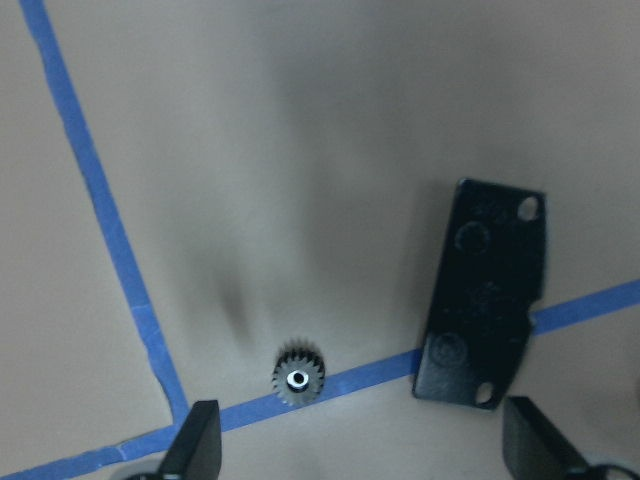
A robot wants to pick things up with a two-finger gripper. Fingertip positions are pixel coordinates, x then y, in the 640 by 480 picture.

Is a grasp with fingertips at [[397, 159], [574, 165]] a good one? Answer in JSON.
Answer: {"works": false, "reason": "slips"}

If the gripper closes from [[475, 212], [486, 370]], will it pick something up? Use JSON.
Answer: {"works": false, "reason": "too_narrow"}

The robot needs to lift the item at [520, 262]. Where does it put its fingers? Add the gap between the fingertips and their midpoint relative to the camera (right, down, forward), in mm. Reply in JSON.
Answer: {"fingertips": [[402, 281], [558, 311]], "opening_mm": 64, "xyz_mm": [64, 22, 189]}

